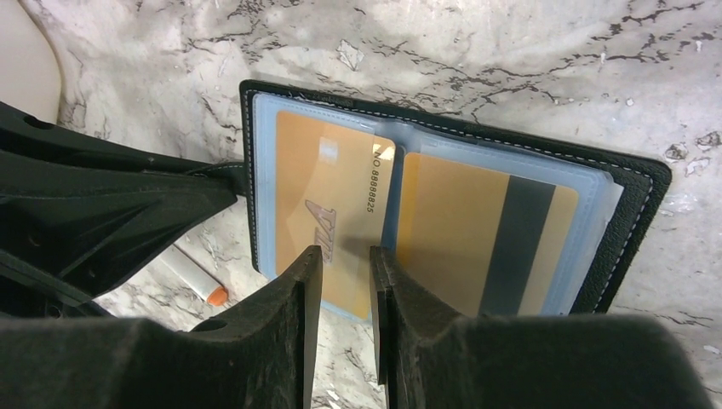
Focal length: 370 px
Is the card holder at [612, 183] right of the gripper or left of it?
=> Right.
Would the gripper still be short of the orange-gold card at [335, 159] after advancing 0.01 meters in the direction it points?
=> Yes.
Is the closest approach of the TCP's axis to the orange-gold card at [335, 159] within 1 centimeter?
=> No.
